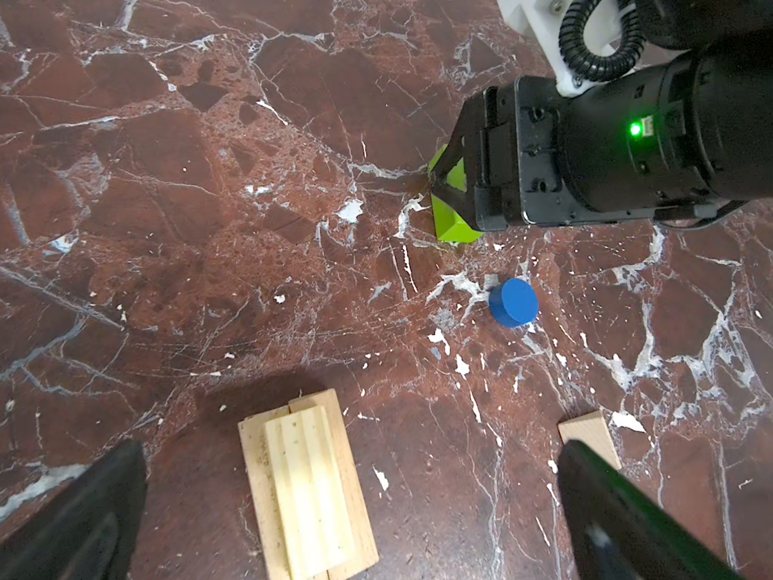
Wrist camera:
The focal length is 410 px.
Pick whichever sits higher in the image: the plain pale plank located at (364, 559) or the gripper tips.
In the image, the gripper tips appear higher than the plain pale plank located at (364, 559).
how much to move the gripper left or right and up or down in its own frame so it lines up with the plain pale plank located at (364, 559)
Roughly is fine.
The gripper should go 0.01 meters to the right and 0.12 meters down.
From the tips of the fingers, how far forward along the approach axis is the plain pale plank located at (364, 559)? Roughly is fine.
About 0.04 meters, forward only.
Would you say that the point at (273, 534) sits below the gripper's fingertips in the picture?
Yes.
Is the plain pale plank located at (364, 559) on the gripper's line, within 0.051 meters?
no
